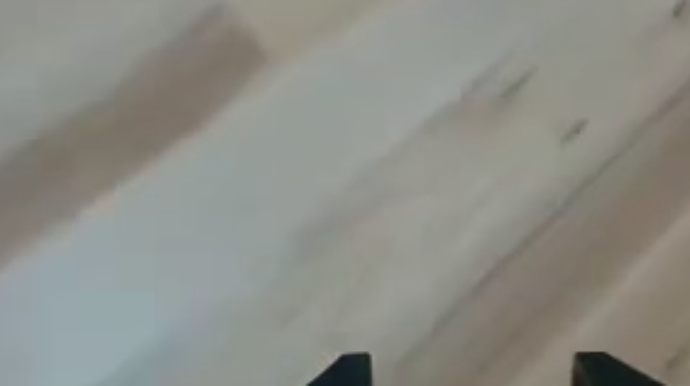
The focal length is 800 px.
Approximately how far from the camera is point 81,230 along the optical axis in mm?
243

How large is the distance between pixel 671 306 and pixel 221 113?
6.70 inches

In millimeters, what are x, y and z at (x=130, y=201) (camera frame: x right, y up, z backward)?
(-65, -3, -248)

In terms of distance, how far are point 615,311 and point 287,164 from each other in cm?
12.4

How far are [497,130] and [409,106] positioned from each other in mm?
33

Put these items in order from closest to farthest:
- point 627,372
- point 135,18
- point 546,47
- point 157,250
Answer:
point 627,372
point 157,250
point 135,18
point 546,47

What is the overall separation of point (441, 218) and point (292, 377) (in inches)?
2.87

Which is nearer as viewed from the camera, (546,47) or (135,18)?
(135,18)

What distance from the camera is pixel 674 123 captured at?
0.298 meters

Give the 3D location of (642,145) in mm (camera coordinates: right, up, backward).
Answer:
(112, 18, -292)

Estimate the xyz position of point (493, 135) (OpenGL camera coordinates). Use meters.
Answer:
(0.053, 0.020, -0.281)

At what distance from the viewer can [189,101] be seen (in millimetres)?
262

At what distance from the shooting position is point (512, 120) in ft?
0.933

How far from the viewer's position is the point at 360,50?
28.1 centimetres

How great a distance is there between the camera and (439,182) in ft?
0.890

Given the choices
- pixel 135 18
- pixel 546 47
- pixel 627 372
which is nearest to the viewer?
pixel 627 372

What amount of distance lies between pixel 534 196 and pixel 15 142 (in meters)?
0.169

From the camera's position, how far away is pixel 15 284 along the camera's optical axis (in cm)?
23.4

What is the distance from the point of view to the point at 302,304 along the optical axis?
248mm

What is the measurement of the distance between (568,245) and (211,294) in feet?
0.405

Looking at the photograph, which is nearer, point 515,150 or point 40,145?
point 40,145

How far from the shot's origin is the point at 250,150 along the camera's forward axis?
26.1 cm

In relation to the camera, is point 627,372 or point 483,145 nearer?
point 627,372
